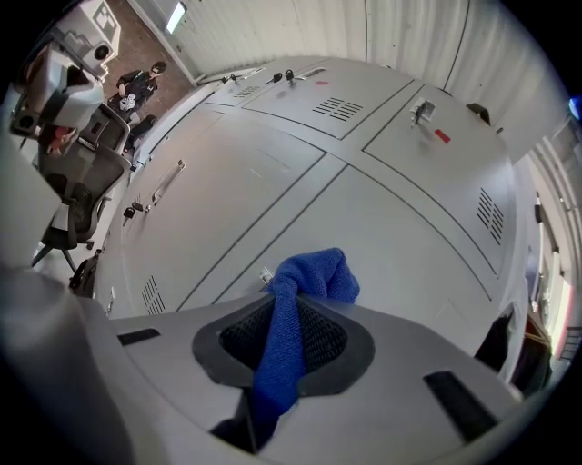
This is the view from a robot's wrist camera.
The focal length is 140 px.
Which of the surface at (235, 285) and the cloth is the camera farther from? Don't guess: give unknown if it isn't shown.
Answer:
The surface at (235, 285).
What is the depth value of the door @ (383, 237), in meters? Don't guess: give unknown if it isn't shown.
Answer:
The depth is 0.116 meters.
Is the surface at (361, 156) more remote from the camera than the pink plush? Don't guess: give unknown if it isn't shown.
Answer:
unknown
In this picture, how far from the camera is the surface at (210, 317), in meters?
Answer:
Its depth is about 0.060 meters.
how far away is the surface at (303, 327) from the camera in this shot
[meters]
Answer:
Close to 0.092 meters.
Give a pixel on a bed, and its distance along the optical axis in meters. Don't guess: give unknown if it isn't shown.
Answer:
unknown
